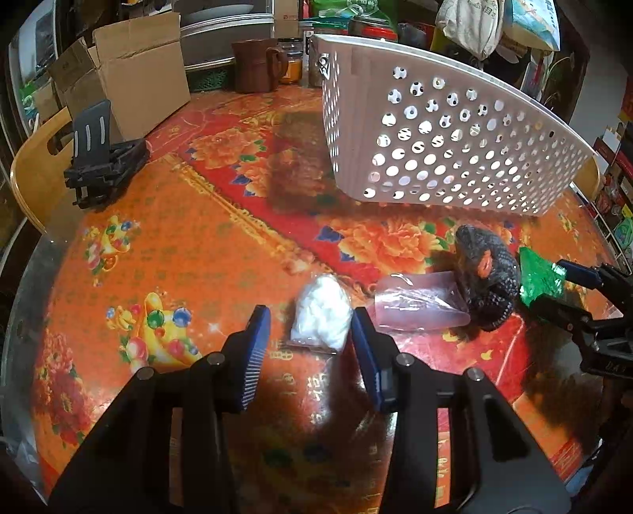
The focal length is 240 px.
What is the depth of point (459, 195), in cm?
17.2
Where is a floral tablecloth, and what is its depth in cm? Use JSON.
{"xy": [166, 245], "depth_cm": 16.6}
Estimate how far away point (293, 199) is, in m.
0.199
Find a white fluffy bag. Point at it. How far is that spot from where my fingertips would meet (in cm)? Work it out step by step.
Where the fingertips would meet: at (309, 313), depth ≈ 13.1 cm
White fluffy bag: at (323, 312), depth ≈ 11.3 cm
Ahead = object depth - fingertip depth = 11.3 - 13.1 = -1.8 cm
Right of the fingertips ≈ 0.6 cm
Down from the fingertips ≈ -0.5 cm
Distance = √(ahead² + right² + down²) = √((-1.8)² + 0.6² + (-0.5)²) = 2.0 cm
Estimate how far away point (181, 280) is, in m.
0.149
